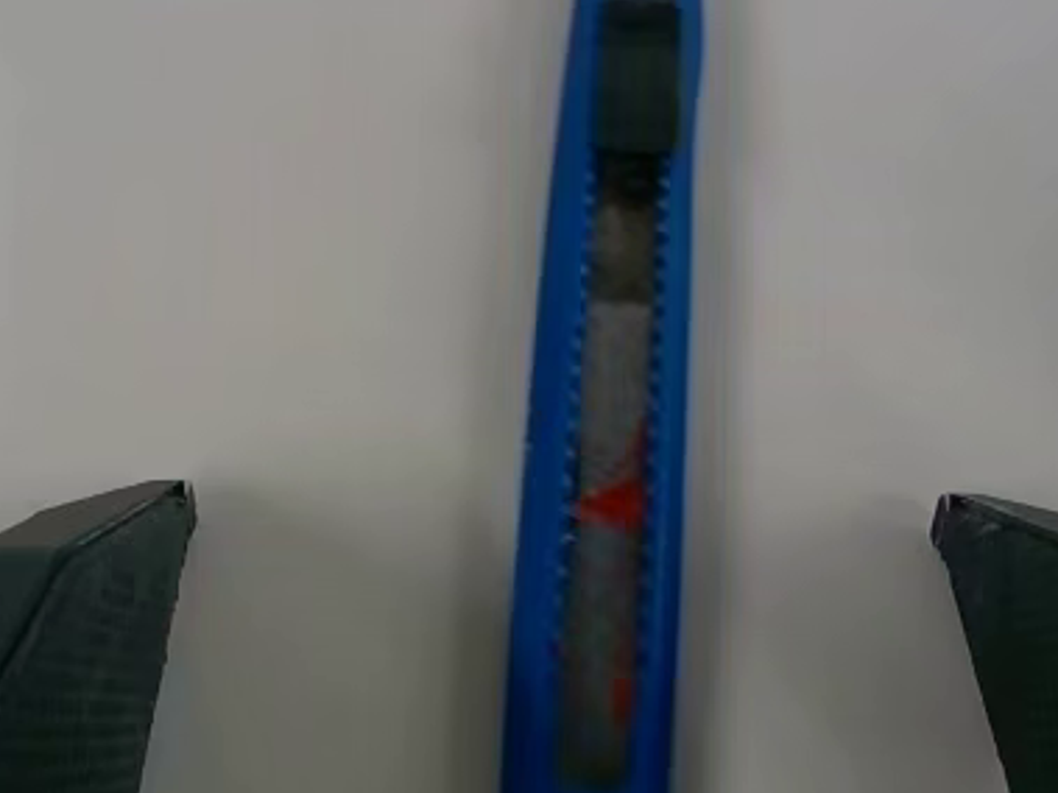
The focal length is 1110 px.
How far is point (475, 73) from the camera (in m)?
0.12
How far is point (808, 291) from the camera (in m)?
0.11
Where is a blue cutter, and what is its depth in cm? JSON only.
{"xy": [593, 621], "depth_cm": 9.7}
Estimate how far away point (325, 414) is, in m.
0.11
